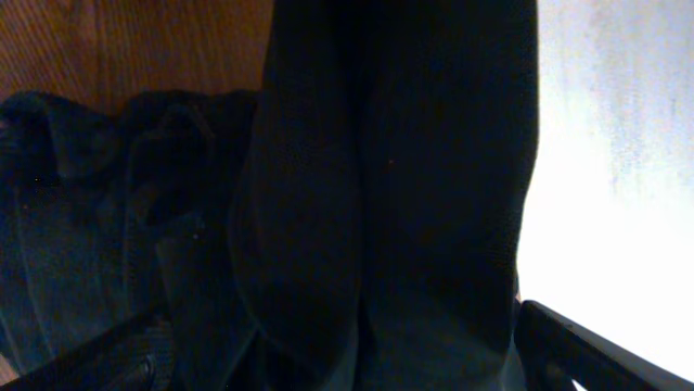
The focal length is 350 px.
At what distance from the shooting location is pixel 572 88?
0.40 meters

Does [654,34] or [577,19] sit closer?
[654,34]

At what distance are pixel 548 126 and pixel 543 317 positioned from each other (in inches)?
16.19

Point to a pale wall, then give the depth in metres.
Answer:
[618,163], 0.392 metres

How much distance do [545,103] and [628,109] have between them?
0.08 meters

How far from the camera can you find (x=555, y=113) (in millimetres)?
415

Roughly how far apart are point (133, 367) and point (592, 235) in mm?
507

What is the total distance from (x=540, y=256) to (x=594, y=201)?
0.11 meters

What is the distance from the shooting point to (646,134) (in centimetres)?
36.6

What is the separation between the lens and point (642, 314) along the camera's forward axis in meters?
0.43

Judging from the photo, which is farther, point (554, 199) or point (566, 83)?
point (554, 199)

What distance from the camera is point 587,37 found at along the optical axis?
0.37m

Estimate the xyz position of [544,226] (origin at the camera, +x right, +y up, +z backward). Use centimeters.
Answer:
(26.8, -4.1, -47.7)

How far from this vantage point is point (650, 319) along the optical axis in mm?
432

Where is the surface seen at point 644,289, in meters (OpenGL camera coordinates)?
(0.360, -0.113, -0.423)

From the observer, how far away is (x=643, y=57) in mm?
345

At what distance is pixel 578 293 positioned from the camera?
0.48 meters
